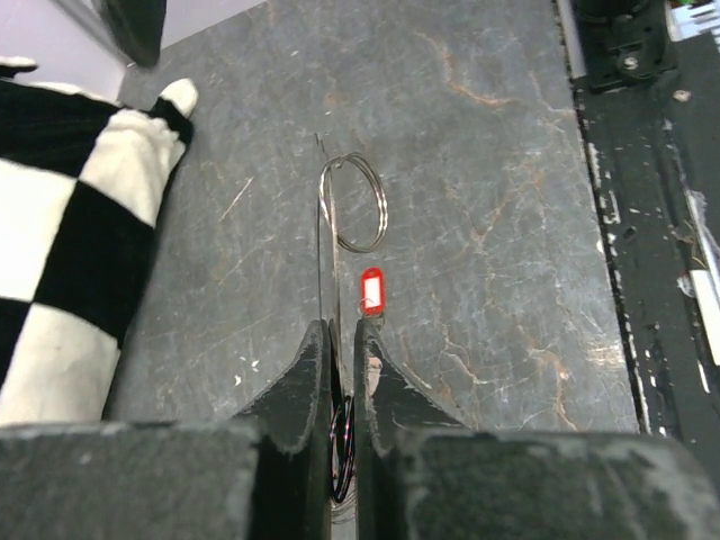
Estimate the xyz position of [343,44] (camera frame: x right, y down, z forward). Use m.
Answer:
(-0.022, -0.296, 0.636)

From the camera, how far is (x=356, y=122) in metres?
0.568

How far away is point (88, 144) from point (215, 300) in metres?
0.233

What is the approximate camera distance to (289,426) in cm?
7.4

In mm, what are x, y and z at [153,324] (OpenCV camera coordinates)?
(-248, 66, 578)

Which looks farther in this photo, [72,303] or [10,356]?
[72,303]

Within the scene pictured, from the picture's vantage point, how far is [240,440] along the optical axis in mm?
34

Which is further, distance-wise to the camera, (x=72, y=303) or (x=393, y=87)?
(x=393, y=87)

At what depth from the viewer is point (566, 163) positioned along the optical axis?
1.422 feet

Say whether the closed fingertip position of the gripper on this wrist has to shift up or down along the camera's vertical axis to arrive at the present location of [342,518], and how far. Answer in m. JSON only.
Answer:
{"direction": "down", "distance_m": 0.184}

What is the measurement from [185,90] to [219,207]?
241 mm

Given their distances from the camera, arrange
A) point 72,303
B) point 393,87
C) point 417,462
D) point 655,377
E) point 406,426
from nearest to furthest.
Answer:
point 417,462 < point 406,426 < point 655,377 < point 72,303 < point 393,87

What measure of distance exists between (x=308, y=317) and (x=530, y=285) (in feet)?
0.696

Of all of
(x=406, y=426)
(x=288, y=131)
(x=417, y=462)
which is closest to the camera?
(x=417, y=462)

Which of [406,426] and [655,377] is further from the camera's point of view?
[655,377]

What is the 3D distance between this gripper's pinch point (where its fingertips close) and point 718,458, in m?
0.298

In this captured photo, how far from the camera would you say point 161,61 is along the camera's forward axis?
832 mm

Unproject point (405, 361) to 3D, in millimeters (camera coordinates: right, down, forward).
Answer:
(39, 80, 424)

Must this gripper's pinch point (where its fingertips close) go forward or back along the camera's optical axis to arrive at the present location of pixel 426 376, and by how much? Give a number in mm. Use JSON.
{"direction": "forward", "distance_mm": 262}

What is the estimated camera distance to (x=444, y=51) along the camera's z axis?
1.812ft

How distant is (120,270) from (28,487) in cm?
58.6

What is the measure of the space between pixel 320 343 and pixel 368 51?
567 millimetres

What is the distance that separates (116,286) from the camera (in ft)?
1.796

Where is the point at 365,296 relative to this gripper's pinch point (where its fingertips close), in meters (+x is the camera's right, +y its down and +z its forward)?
(0.009, 0.006, 0.314)

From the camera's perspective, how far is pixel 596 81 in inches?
17.50

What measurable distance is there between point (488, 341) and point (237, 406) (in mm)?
252

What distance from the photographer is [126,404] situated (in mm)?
545
